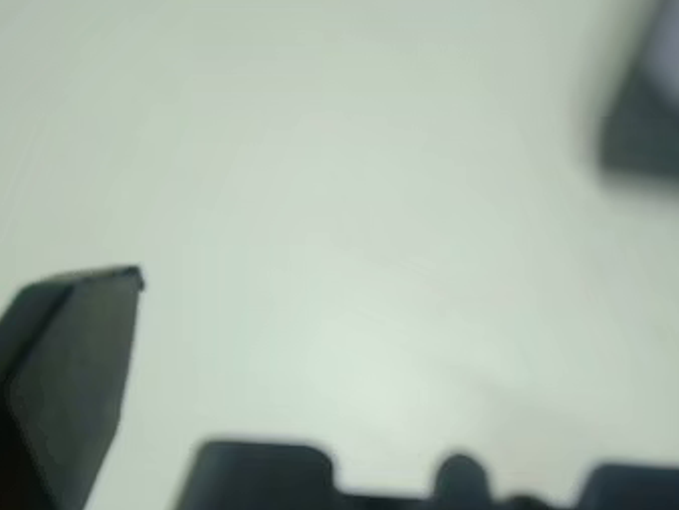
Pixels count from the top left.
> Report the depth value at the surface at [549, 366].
15.5 cm
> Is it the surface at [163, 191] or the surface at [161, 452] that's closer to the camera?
the surface at [161, 452]
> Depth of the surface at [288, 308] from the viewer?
19.0 cm
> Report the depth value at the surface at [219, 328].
19.3 cm
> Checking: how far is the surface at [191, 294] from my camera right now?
20.3 cm
